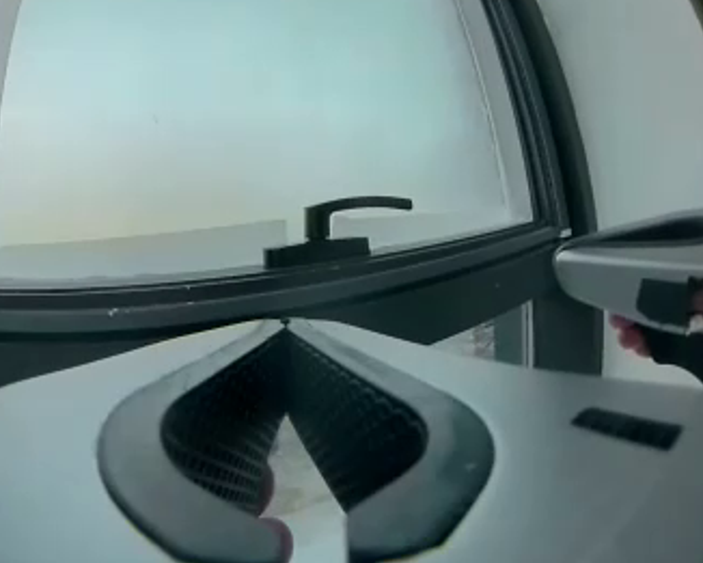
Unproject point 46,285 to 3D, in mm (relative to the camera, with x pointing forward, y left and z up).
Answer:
(217, 260, -25)

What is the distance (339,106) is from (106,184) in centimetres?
28.7

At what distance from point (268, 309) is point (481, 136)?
44.9cm

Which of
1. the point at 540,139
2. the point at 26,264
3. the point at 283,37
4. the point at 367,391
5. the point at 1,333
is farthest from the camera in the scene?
the point at 540,139

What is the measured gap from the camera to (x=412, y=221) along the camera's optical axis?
1.419 feet

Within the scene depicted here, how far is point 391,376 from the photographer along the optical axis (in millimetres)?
87

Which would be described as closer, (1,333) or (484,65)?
(1,333)

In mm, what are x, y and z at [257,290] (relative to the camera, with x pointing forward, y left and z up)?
(283, 81, -10)

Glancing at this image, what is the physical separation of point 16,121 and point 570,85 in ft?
2.591

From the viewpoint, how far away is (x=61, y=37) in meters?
0.188

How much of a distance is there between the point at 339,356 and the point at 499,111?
22.38 inches

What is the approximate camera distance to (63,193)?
0.227 m

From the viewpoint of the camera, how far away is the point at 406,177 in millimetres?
425

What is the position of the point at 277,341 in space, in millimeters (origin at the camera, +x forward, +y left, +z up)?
(107, 23, -20)

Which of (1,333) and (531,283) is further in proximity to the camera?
(531,283)

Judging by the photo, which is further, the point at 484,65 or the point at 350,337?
the point at 484,65

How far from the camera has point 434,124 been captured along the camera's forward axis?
1.468 ft

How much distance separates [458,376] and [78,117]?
1.199 ft

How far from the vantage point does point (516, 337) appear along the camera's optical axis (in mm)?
628

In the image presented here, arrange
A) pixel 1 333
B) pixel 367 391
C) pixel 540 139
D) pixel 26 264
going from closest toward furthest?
pixel 367 391 < pixel 1 333 < pixel 26 264 < pixel 540 139

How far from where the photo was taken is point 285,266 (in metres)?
0.320

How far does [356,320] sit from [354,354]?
23.6cm

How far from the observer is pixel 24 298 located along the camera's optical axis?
192mm
